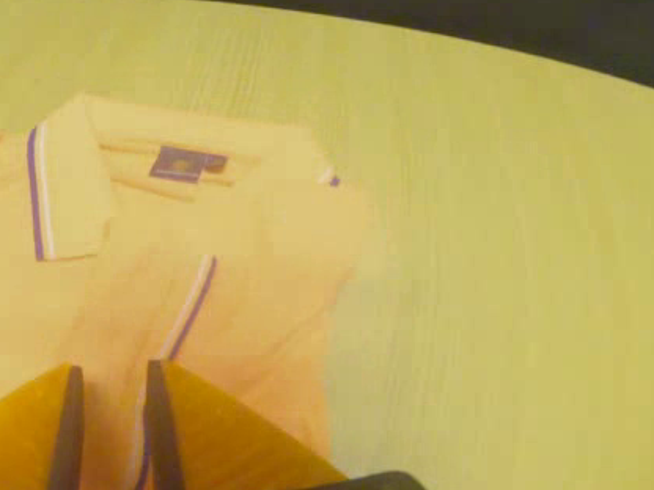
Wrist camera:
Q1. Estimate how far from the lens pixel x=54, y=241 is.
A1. That's 22.2 centimeters.

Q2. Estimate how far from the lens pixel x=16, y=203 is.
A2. That's 22.7 centimeters.

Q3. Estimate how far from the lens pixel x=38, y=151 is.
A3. That's 24.7 centimeters.

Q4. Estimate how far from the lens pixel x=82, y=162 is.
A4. That's 25.2 centimeters.

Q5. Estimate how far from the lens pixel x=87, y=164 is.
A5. That's 25.2 centimeters.

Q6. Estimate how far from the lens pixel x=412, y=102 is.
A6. That's 36.2 centimeters.

